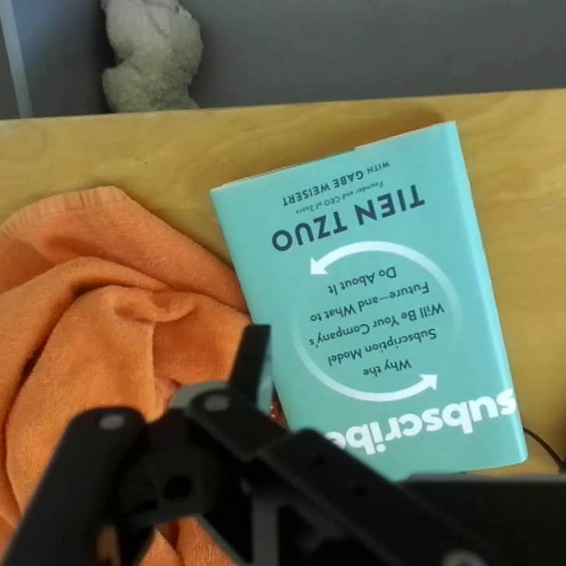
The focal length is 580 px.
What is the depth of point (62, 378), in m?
0.36
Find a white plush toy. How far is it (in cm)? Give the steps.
Position in the image: (153, 32)
Opposite edges: (116, 56), (200, 55)
Span in pixels = sqrt((200 - 116)^2 + (56 - 55)^2) = 84 px
Actual span ≈ 8.0 cm
Distance = focal length * actual span / span in pixels = 580 * 8.0 / 84 = 55.2 cm
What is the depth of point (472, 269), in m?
0.37
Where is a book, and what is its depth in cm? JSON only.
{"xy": [353, 230], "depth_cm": 37.0}
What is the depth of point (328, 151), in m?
0.38
